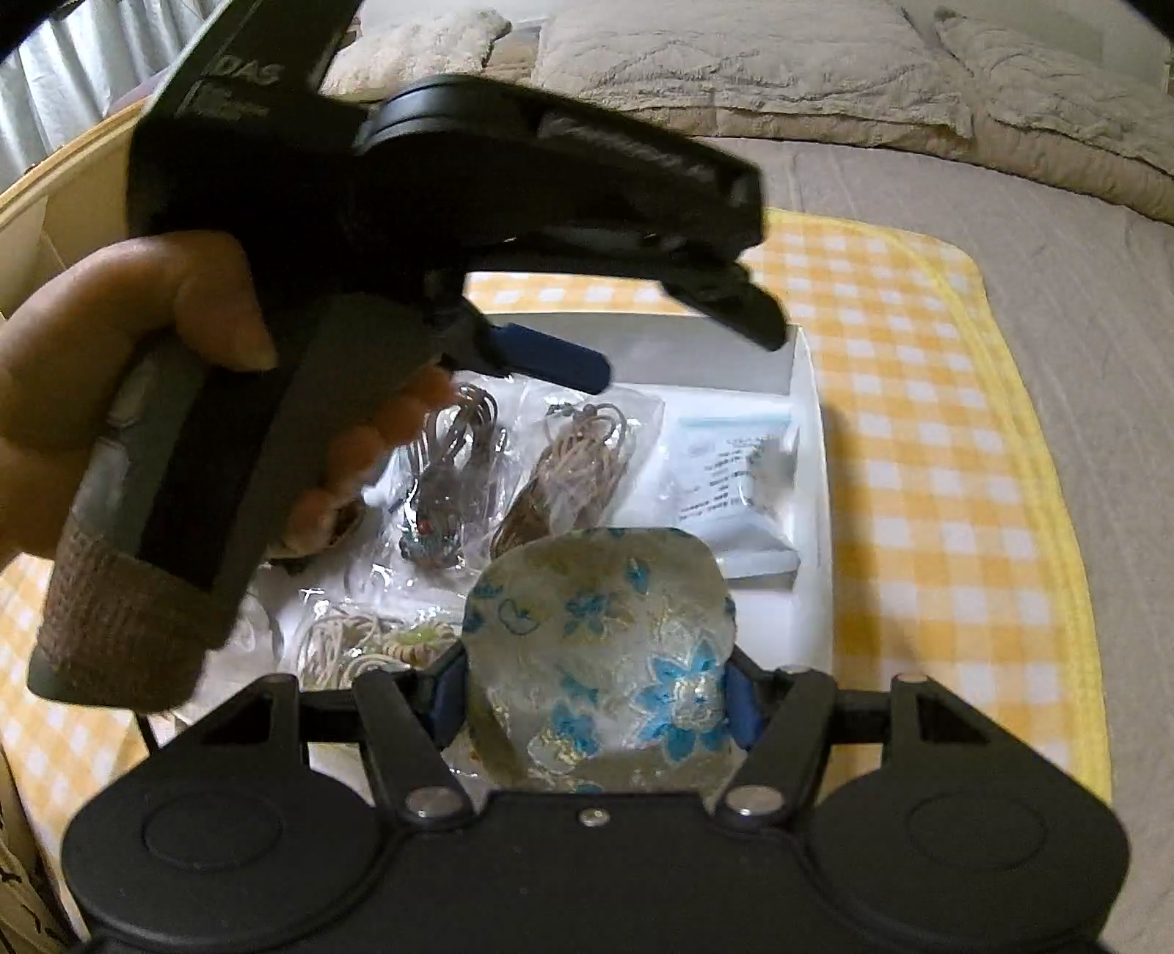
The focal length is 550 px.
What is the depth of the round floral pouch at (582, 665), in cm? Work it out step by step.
Actual span ≈ 5.7 cm
Edge pixels: (468, 673), (729, 657)
Span in pixels = √((729 − 468)² + (673 − 657)²) = 261 px
Depth = focal length × actual span / span in pixels = 550 × 5.7 / 261 = 12.0 cm
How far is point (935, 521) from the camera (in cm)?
25.0
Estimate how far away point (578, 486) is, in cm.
26.6
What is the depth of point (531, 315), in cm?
31.3
